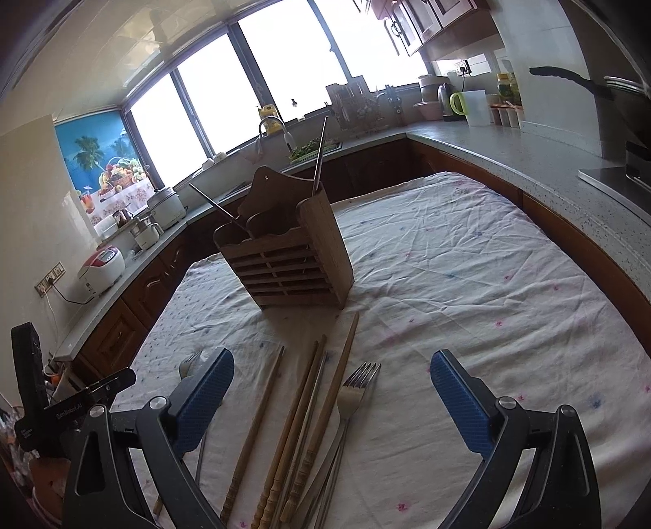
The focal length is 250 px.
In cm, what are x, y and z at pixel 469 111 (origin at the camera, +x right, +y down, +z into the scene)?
(56.6, -68.3, 73.4)

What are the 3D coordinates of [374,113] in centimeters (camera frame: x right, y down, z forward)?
(27.3, -104.4, 131.2)

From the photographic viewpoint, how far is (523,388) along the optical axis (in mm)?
144

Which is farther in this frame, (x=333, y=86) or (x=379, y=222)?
(x=333, y=86)

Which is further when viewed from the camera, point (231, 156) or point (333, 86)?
point (231, 156)

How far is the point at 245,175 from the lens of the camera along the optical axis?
5.778 feet

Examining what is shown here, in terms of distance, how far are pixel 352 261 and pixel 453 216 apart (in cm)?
19.0

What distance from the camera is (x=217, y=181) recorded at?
71.07 inches

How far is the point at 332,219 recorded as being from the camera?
298 mm

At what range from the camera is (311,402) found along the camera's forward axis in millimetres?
216

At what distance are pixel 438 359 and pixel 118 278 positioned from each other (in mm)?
1582

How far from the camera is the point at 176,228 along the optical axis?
56.69 inches

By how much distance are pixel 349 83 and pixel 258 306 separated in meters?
1.67

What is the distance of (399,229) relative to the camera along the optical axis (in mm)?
410

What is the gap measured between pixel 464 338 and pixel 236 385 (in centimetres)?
25.5

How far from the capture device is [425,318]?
247 mm

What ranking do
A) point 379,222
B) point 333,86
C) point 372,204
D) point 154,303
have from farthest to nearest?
point 333,86
point 154,303
point 372,204
point 379,222

